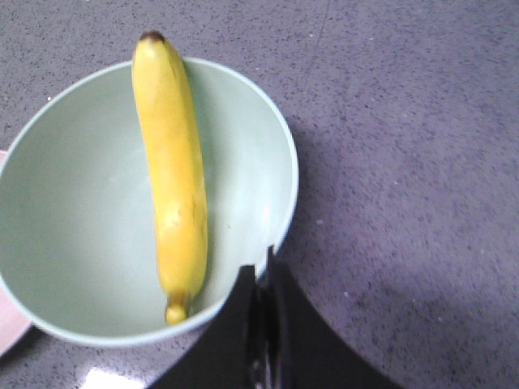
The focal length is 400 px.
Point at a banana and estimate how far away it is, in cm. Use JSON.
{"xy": [165, 104], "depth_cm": 27.2}
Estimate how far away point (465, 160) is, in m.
0.334
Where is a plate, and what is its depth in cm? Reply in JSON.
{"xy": [15, 323], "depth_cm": 31.1}
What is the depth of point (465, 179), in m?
0.328
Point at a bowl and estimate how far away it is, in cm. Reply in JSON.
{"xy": [78, 271], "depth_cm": 28.3}
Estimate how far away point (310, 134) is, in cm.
36.2
